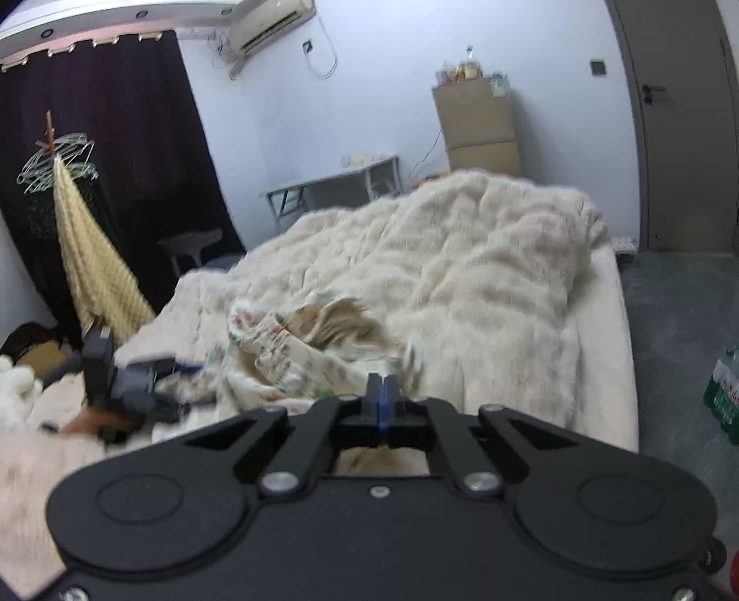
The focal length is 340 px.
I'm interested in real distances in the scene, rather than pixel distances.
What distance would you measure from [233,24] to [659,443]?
147.74 inches

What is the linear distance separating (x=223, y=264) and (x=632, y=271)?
2.35 m

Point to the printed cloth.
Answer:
[277,361]

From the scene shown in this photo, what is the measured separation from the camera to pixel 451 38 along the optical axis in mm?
1589

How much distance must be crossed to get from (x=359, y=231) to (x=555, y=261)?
795 millimetres

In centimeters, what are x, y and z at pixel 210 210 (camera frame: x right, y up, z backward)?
(-121.1, 63.9, -213.7)

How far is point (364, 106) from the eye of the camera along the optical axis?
2.12 meters

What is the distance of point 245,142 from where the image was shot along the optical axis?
8.464ft

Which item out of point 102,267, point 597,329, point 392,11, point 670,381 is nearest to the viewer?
point 597,329

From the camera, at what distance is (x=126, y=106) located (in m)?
1.40

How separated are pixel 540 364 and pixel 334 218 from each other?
1.28 meters

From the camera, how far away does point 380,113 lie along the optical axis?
2.09m

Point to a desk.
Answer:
(333,185)

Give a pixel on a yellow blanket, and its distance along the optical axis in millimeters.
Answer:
[93,250], 1176 millimeters

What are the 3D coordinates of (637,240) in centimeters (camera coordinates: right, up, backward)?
(155.8, 37.6, -165.7)

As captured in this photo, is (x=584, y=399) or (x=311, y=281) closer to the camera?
(x=584, y=399)

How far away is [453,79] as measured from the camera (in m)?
1.47

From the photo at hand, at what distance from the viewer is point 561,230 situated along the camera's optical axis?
2.150 ft

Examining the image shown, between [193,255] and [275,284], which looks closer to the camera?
[275,284]

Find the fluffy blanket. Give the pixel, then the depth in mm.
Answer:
[462, 254], 658 mm

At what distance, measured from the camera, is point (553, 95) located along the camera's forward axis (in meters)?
1.51
